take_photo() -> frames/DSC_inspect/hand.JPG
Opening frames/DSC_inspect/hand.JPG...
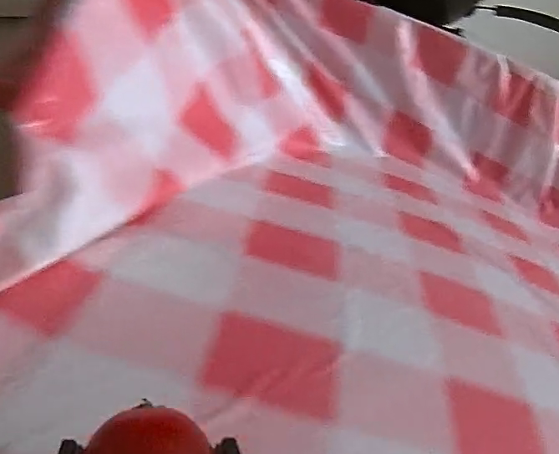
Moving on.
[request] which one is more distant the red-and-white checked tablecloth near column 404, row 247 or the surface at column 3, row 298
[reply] the red-and-white checked tablecloth near column 404, row 247
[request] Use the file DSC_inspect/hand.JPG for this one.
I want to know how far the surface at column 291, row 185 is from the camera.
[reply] 41.0 cm
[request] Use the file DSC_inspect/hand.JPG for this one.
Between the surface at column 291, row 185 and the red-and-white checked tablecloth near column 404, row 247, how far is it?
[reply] 10.4 cm
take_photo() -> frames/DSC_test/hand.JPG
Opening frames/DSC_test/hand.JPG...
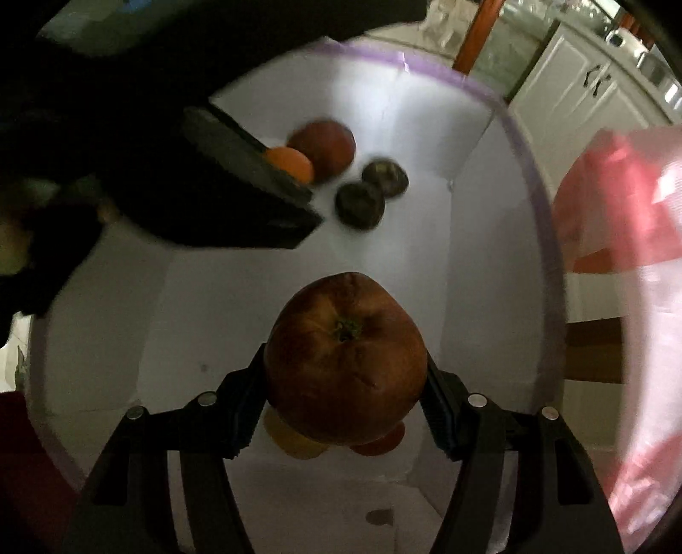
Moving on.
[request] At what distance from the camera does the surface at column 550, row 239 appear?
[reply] 10.8 cm
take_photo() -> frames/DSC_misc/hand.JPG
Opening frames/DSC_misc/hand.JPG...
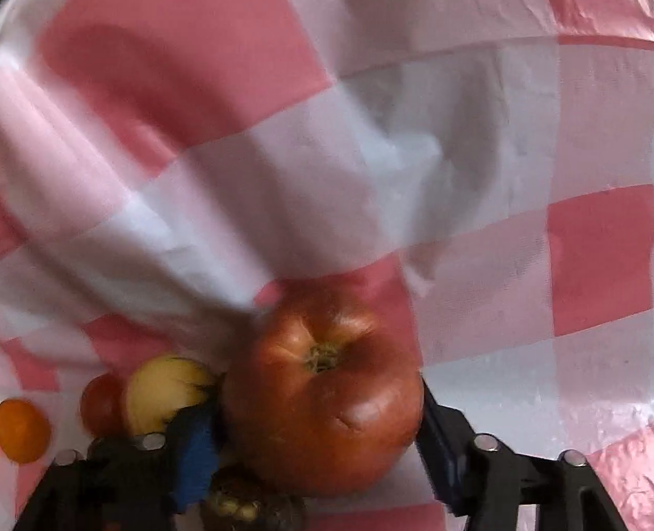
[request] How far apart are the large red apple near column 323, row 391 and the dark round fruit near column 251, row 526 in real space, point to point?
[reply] 5.7 cm
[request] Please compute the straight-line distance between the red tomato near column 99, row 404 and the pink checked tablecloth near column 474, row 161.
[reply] 17.5 cm
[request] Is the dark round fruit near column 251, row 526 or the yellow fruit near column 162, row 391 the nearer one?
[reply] the dark round fruit
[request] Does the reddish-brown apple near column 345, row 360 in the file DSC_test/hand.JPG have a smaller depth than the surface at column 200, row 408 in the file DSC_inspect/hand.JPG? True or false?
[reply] true
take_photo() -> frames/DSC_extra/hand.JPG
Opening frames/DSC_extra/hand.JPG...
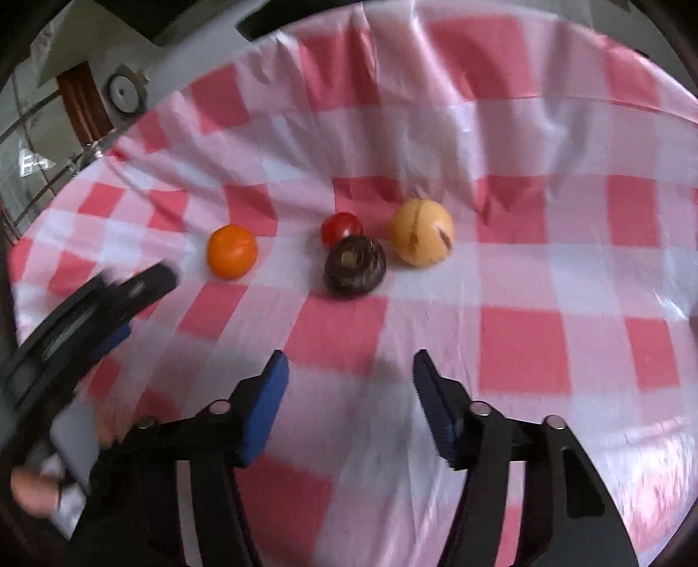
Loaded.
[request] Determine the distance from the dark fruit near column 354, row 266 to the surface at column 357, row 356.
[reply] 5.3 cm
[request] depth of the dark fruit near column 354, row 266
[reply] 16.2 cm
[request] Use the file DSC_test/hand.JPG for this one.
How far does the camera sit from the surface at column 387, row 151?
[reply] 23.7 cm
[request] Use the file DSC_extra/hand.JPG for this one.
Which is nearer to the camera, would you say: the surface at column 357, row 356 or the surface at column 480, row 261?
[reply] the surface at column 357, row 356
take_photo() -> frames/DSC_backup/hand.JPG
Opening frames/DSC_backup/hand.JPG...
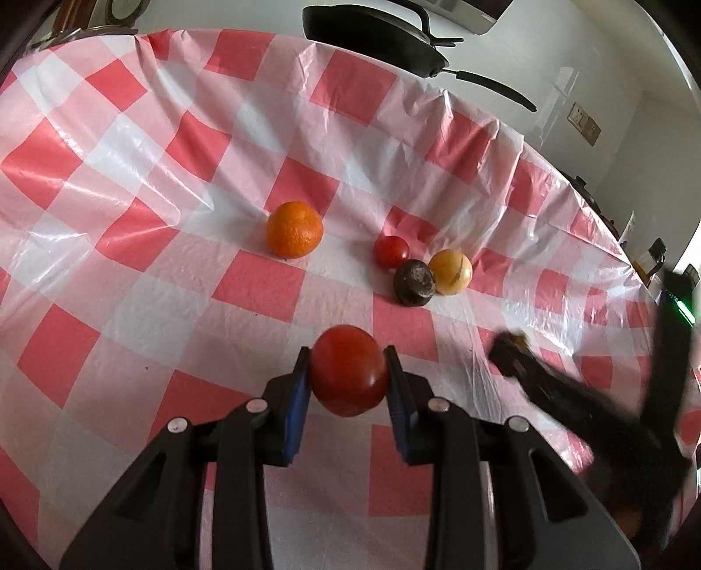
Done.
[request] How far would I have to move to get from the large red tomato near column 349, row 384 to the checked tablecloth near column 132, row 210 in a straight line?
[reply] 19.7 cm
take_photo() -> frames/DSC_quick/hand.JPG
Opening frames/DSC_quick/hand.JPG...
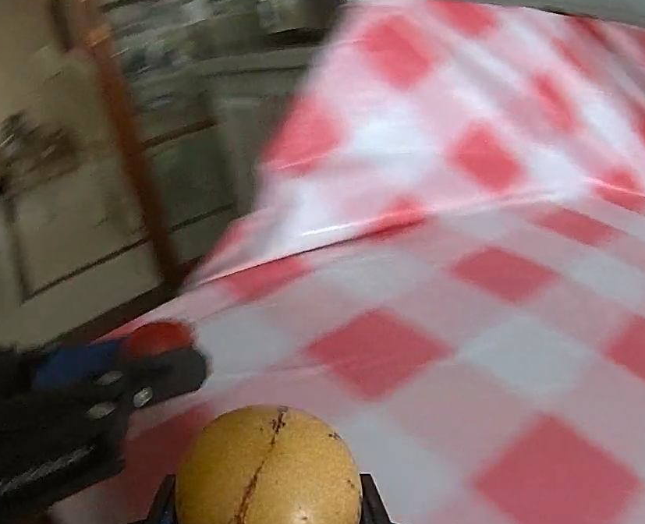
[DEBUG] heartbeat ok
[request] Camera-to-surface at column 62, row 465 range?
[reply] 9.6 cm
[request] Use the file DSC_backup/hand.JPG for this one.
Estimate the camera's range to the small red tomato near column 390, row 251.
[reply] 23.6 cm
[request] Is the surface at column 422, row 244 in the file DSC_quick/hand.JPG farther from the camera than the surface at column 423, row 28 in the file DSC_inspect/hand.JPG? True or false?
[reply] false
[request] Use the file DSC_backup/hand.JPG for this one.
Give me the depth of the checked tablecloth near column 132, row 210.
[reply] 14.8 cm
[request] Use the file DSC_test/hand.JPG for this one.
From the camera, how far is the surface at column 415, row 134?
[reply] 21.0 cm
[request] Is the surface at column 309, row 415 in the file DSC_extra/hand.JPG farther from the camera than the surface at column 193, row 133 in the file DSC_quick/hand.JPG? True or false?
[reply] false
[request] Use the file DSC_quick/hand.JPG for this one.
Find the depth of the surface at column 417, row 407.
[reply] 19.9 cm
